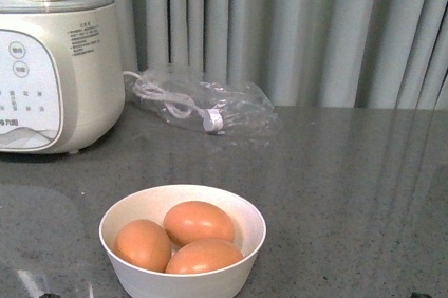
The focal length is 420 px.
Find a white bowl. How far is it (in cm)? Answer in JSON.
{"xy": [160, 291], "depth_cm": 26.5}
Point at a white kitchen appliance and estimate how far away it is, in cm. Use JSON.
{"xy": [23, 58], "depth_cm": 42.3}
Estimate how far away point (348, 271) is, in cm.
32.9
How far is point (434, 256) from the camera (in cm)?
34.7
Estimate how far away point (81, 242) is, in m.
0.359
